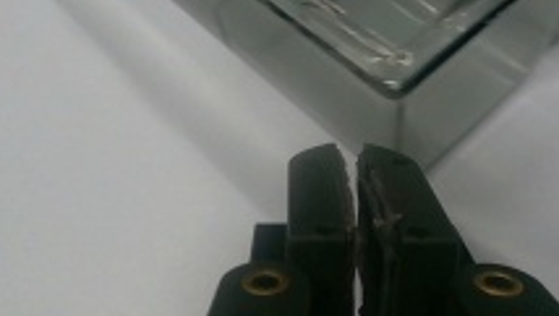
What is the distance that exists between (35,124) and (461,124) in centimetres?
12.2

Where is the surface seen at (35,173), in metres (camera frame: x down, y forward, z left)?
(0.005, 0.162, 0.069)

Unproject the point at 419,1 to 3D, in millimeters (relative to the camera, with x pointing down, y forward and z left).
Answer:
(-47, 169, -42)

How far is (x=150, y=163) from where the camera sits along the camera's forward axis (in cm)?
15.8

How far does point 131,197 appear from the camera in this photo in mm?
153

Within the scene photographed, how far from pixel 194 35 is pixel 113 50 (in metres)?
0.03

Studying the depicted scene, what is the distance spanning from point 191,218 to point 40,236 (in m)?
0.04

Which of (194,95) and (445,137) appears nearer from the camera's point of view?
(445,137)

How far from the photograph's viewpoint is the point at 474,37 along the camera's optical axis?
106mm

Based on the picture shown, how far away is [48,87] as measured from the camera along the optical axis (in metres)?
0.18

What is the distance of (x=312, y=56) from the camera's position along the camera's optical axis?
0.391 ft

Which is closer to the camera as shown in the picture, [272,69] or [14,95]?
[272,69]

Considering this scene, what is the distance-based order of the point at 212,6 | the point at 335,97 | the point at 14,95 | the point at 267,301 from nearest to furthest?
the point at 267,301 < the point at 335,97 < the point at 212,6 < the point at 14,95

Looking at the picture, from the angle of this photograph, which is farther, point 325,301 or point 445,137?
point 445,137

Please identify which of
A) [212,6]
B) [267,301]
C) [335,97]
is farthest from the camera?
[212,6]

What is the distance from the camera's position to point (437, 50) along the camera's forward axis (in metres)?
0.10

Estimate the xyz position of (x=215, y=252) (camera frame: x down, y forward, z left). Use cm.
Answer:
(2.4, 14.2, 1.6)

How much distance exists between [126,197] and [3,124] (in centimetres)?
5.0

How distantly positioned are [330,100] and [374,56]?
3.0 cm

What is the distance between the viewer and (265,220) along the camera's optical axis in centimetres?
14.4

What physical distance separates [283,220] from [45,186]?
0.07 m

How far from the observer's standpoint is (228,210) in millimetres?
147

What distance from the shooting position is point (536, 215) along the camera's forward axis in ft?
0.44
